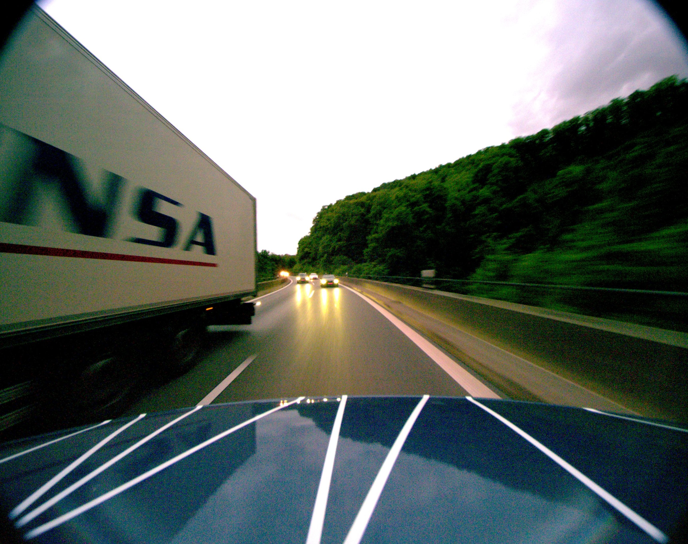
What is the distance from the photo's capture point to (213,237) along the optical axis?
4839 mm

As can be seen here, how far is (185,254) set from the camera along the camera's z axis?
3957 millimetres

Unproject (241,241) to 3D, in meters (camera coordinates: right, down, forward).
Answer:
(-2.65, -0.86, 6.17)

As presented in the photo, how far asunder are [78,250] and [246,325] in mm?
5011

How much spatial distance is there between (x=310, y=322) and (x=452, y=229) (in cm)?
7409

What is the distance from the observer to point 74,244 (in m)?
2.32

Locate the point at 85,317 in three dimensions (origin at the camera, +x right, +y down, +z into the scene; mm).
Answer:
(-2577, 420, 2396)

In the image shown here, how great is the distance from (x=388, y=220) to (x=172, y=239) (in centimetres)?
6905

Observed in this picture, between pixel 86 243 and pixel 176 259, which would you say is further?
pixel 176 259

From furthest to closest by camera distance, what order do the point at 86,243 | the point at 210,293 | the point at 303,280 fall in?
the point at 303,280 → the point at 210,293 → the point at 86,243

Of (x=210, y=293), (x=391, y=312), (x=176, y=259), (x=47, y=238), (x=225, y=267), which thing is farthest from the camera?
(x=391, y=312)

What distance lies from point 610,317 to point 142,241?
14862mm

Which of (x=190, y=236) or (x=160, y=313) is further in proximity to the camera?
(x=190, y=236)

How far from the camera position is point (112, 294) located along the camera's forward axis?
268 cm

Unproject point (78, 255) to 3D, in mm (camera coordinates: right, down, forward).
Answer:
(-2585, -188, 2345)

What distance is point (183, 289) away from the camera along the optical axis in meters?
3.89

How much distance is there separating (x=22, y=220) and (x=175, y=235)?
5.88ft

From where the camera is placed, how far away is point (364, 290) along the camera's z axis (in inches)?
715

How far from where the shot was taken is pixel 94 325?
97.7 inches

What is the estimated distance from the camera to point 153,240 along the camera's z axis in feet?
10.7

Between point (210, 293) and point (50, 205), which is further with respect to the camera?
point (210, 293)

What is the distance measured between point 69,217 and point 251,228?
15.0 feet

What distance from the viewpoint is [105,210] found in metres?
2.63
